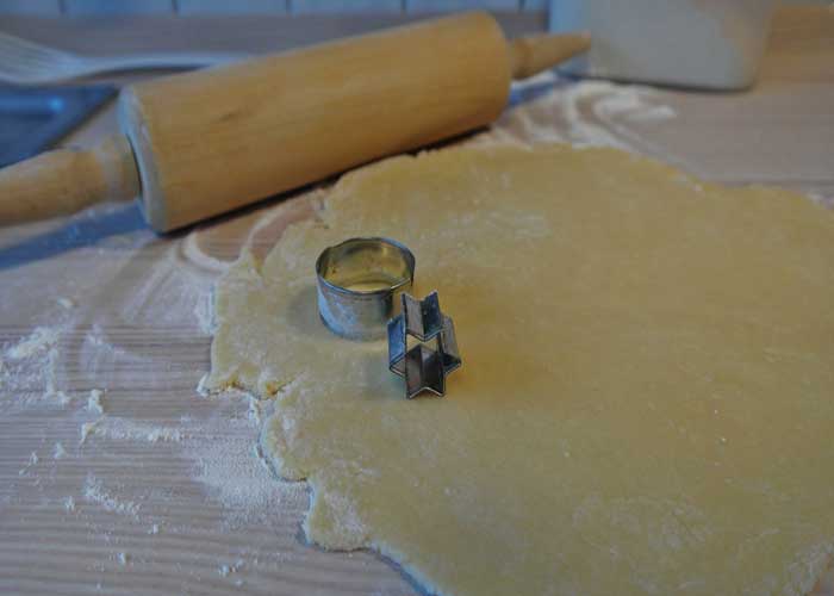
**Find the distance between the round cookie cutter at (362, 285) and the camera.**
I'd estimate 537 mm.

**Distance to the rolling pin handle at (545, 51) exceeds distance to the surface at (820, 298) by how much?**
Roughly 188 mm.

**What's the depth to the rolling pin body at (309, 115)?**
About 594 mm.

**Depth of the surface at (427, 472) from the viewer?**
Its depth is about 441 mm.

**From the camera's point of view, which is nearer: the surface at (237, 119) or the metal cookie cutter at (421, 354)?**
The metal cookie cutter at (421, 354) is nearer the lens.

**Looking at this photo, what's the depth of the surface at (587, 368)?**
About 482 mm.

**How much distance lies between the rolling pin handle at (545, 51) and the metal cookie cutter at (421, 354), point to point?**
It's about 301 mm.

**If you measured straight from the round cookie cutter at (362, 285) to the rolling pin body at (309, 115) with a ruler, what would you get?**
They're about 114 mm apart.

